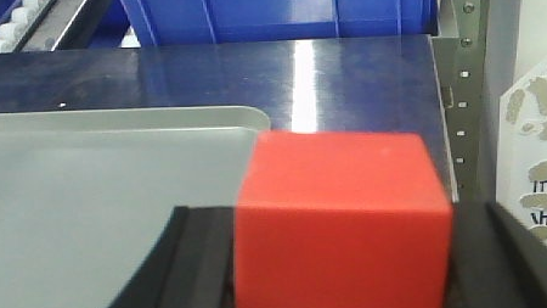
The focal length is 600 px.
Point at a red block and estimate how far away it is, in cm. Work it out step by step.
Position in the image: (340, 242)
Endpoints: (235, 258), (448, 262)
Size in pixels = √((448 - 235)² + (262 - 258)²) = 213 px
Physical size ≈ 3.2 cm
Depth = focal length × physical size / size in pixels = 600 × 3.2 / 213 = 9.0 cm
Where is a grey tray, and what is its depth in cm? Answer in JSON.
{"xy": [68, 212], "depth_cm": 42.4}
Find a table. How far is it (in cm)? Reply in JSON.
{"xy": [348, 72], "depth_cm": 56.0}
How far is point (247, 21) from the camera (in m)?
0.63
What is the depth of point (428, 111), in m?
0.50
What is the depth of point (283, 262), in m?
0.09
